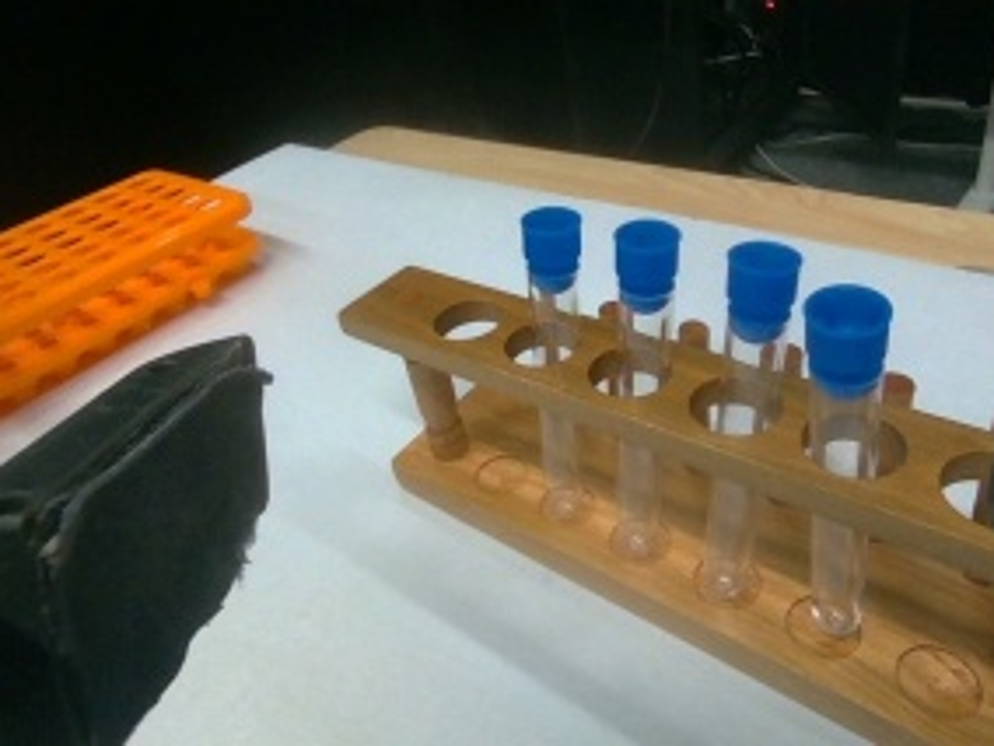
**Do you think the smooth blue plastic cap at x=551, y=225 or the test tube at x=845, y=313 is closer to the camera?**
The test tube is the nearer one.

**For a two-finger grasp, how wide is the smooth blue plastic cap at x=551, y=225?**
1.5 cm

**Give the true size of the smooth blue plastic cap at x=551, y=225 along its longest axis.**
My estimate is 2.2 cm.

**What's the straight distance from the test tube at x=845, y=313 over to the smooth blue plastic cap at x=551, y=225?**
Straight line: 7.9 cm.

